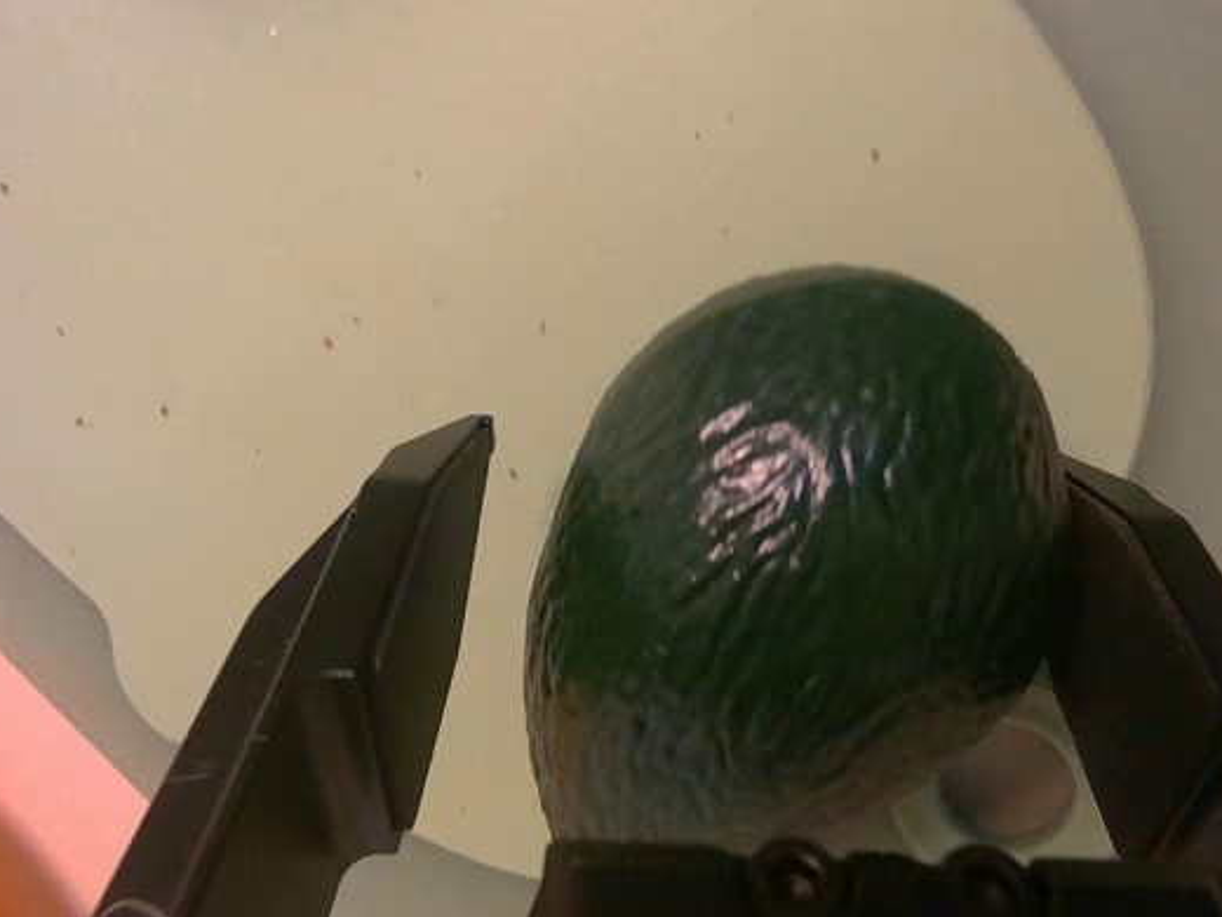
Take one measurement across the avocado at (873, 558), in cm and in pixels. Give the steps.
Real span ≈ 5.8 cm
Endpoints: (541, 558), (1070, 558)
Apparent span = 1070 - 541 = 529 px
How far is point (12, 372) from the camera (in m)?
0.178
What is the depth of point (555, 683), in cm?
10.0
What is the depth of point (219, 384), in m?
0.167
